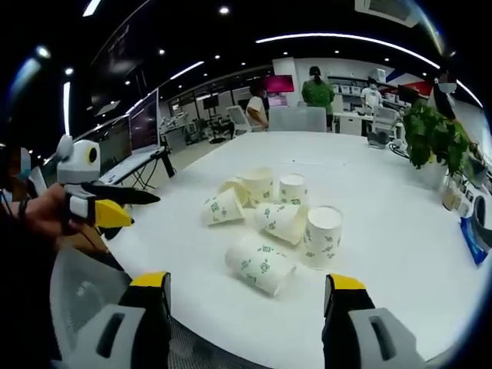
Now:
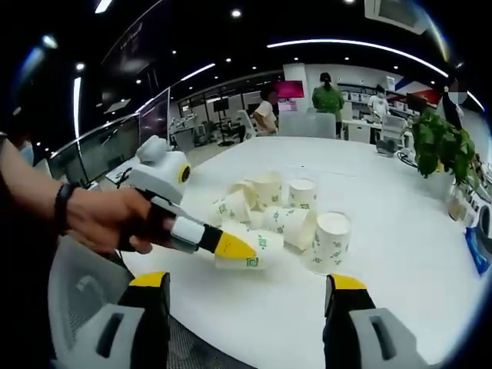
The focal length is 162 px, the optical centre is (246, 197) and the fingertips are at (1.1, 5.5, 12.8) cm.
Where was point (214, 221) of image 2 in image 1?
[207, 220]
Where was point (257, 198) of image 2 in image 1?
[248, 195]
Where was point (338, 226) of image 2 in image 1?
[329, 221]
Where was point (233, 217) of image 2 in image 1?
[225, 215]
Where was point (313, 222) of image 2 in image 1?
[304, 217]
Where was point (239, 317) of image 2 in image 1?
[237, 314]
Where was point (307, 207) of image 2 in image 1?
[298, 203]
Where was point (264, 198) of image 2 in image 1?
[256, 195]
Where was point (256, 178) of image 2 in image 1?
[246, 175]
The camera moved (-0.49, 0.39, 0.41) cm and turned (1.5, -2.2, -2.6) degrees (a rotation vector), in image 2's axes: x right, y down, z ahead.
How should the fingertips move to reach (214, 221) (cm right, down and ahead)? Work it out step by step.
In image 1: (207, 220)
Lens distortion: small
Corrected for the turn = (207, 220) rotated by (-1.5, 2.2, 2.6) degrees = (212, 222)
Disparity in x = 212 - 214 = -2 px, too small to triangulate
Depth: about 35.0 cm
Right of the camera: about -7.2 cm
Down from the camera: about 5.4 cm
Offset = (right, down, depth) - fingertips = (-7.2, 5.4, 35.0) - (1.1, 5.5, 12.8) = (-8.3, -0.1, 22.2) cm
Would the fingertips close on that exact spot? no
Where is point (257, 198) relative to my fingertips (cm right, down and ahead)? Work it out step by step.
In image 1: (248, 195)
Lens distortion: small
Corrected for the turn = (248, 195) rotated by (-1.5, 2.2, 2.6) degrees = (254, 199)
Disparity in x = 254 - 257 = -3 px, too small to triangulate
Depth: about 38.3 cm
Right of the camera: about 2.5 cm
Down from the camera: about 0.4 cm
Offset = (right, down, depth) - fingertips = (2.5, 0.4, 38.3) - (1.1, 5.5, 12.8) = (1.4, -5.1, 25.5) cm
Would the fingertips close on that exact spot? no
